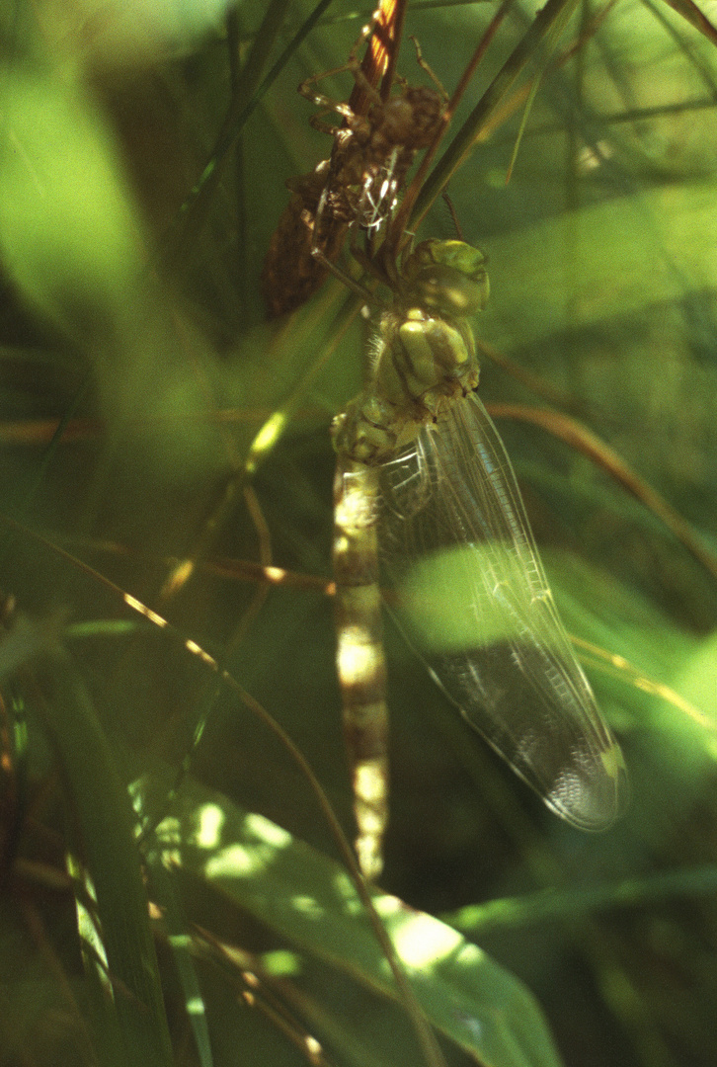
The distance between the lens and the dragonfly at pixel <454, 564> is 4 inches.
